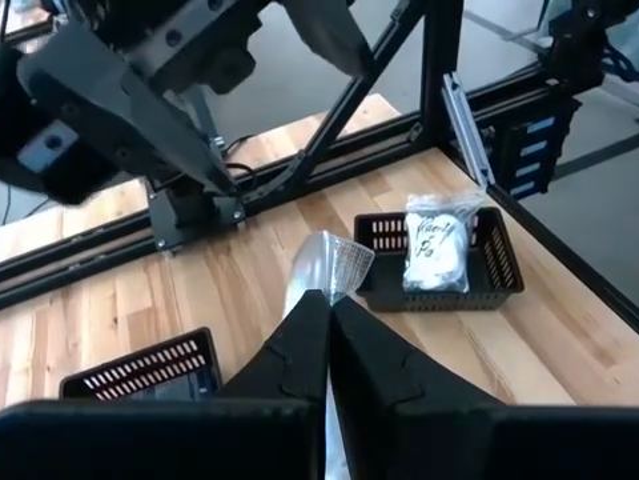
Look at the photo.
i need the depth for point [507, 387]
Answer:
The camera is 40.7 centimetres from point [507, 387].
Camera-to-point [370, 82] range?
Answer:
It's 53.6 centimetres away.
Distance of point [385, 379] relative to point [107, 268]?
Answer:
Approximately 58.9 centimetres.
